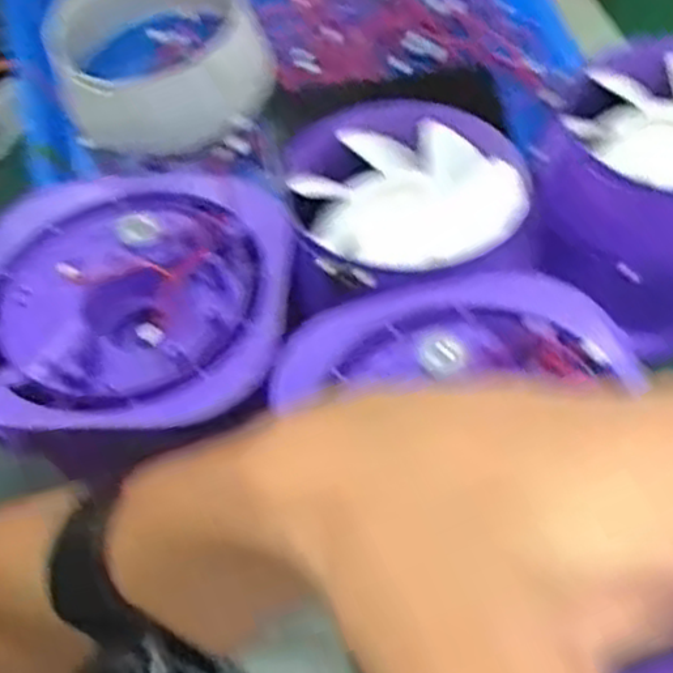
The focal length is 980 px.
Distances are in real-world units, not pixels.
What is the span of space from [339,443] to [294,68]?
0.47 m

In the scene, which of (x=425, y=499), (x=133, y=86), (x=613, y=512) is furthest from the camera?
(x=133, y=86)

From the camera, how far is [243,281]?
0.43m

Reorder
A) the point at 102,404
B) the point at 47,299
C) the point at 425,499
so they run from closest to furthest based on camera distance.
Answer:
1. the point at 425,499
2. the point at 102,404
3. the point at 47,299

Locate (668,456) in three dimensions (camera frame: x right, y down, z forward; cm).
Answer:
(5.2, 1.9, 15.1)

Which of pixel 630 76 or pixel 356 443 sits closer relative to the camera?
pixel 356 443

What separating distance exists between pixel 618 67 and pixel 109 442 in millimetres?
306

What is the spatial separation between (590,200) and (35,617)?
300 millimetres

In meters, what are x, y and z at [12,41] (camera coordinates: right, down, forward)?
(-0.220, -0.201, 0.674)

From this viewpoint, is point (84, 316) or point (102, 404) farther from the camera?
point (84, 316)

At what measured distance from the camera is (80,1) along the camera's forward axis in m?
0.63

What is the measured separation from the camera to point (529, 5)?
0.63 meters

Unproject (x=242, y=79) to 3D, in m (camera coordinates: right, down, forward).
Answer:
(-0.057, -0.156, 0.595)

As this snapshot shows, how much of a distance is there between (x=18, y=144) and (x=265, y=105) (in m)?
0.16

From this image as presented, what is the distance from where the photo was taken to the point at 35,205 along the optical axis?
449 mm

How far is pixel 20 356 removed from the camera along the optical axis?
41.7 centimetres

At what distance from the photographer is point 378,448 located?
182 mm

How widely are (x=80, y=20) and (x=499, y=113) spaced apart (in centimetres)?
27.3

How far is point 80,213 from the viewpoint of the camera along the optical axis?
0.46 meters

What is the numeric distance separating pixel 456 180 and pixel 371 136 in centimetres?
5.0

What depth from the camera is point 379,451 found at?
0.596ft

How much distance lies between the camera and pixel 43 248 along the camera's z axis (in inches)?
17.87

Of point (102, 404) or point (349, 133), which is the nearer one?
point (102, 404)
